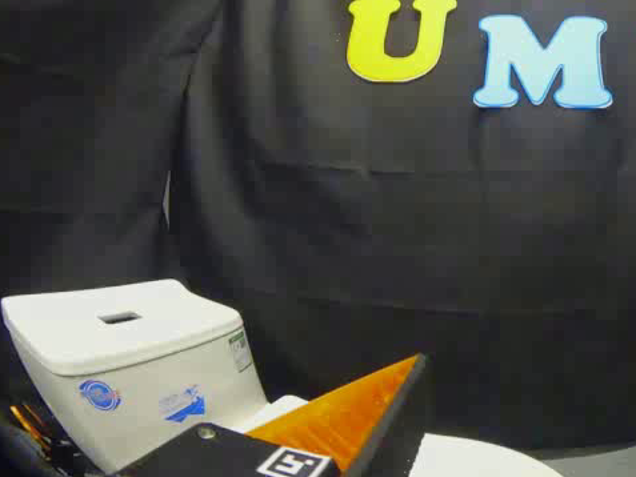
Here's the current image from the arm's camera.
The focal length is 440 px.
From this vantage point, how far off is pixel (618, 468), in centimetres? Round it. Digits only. 82
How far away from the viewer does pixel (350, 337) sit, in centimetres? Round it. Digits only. 118
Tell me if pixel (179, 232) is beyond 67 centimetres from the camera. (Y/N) Y
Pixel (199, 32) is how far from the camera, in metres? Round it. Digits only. 1.27
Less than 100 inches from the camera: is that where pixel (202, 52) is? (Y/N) Y
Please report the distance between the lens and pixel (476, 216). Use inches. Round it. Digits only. 41
